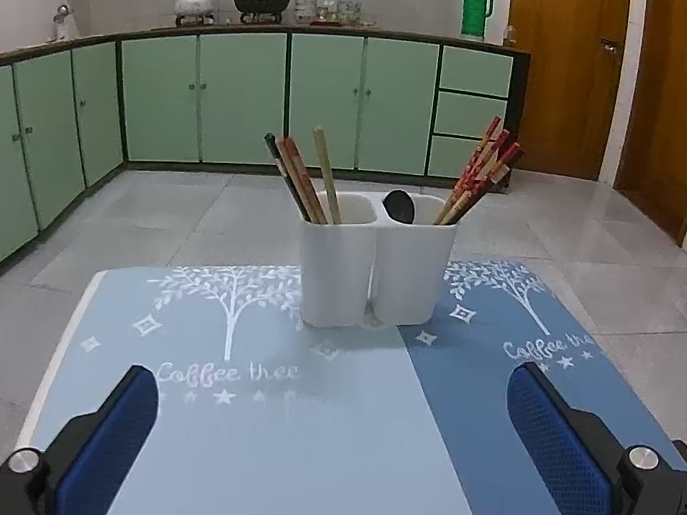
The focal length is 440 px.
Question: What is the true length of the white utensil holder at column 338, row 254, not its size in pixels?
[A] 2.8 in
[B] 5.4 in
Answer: B

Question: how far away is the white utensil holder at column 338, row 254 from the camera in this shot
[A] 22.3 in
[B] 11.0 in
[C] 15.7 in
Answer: C

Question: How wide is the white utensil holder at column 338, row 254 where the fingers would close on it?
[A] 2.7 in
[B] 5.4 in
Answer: A

